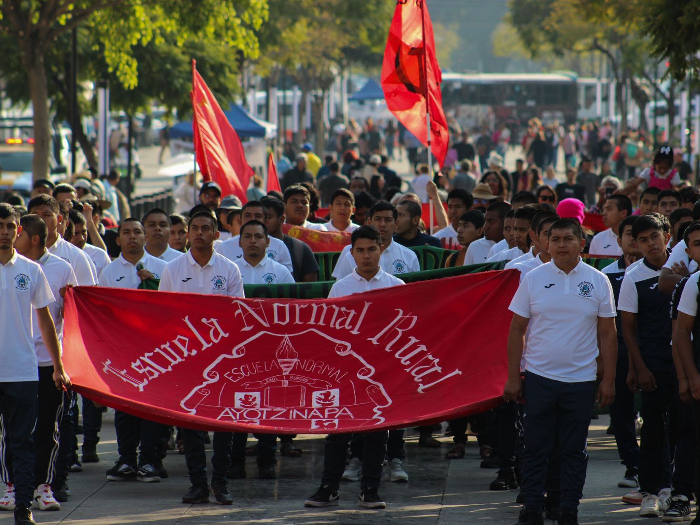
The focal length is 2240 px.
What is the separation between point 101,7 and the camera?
35996 millimetres

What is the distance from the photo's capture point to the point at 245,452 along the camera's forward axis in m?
16.9

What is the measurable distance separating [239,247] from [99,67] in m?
29.9

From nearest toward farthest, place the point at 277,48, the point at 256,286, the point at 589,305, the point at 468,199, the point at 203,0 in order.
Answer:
the point at 589,305 → the point at 256,286 → the point at 468,199 → the point at 203,0 → the point at 277,48

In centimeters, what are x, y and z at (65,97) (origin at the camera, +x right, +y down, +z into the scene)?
(-599, -349, 4720)

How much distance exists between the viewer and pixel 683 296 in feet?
42.9

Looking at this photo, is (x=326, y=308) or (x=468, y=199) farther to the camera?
(x=468, y=199)

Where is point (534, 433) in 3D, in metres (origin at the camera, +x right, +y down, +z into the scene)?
(1.12, 1.04, 13.57)

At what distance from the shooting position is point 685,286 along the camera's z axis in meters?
13.1

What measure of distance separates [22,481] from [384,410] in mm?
2503

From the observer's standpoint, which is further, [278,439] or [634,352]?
[278,439]

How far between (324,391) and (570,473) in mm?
2313

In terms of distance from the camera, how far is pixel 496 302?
15.3 meters

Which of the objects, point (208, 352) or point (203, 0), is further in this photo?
point (203, 0)

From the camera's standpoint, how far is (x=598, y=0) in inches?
1447

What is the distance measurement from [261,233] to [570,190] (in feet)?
60.3

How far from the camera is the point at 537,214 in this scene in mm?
16688

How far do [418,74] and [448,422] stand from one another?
5465 mm

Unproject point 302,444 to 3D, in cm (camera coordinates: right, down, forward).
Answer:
(-39, 151, 1852)

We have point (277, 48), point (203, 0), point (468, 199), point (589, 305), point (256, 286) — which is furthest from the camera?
point (277, 48)

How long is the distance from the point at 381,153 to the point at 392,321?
59918 mm

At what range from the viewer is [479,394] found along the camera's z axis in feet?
48.2

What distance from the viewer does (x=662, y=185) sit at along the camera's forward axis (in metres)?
26.2
